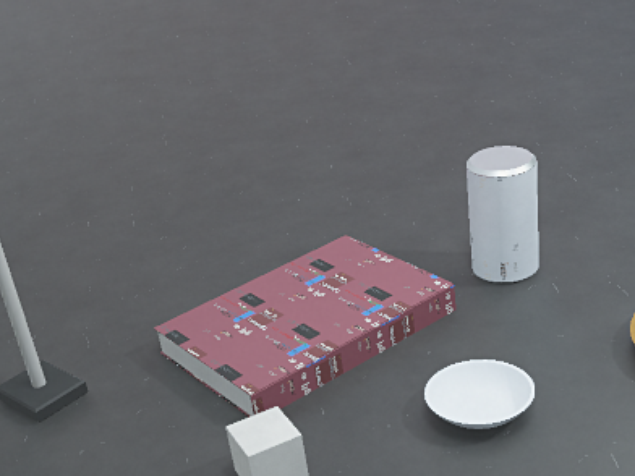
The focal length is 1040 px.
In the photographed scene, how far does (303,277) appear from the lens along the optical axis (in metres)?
1.031

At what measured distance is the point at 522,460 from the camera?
0.787m

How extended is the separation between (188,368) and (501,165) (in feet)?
1.140

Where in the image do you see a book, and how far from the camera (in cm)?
[303,324], 95.2 cm

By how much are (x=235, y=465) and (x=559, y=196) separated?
1.799 ft

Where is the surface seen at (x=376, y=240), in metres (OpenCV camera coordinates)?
(0.065, 0.003, 1.144)

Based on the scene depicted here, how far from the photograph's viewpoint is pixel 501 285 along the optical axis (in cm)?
102.3

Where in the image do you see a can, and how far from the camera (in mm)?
(502, 214), 986 mm

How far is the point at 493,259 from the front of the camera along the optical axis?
3.319 feet

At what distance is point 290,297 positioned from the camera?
1.000 metres

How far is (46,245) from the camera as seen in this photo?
4.084 feet

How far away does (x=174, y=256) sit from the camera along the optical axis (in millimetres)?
1174

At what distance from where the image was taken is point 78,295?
1.121m

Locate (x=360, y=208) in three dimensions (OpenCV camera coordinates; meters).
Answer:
(0.050, -0.035, 1.222)

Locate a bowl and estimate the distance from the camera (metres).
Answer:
[480,394], 0.863 metres

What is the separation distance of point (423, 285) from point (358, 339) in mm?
100
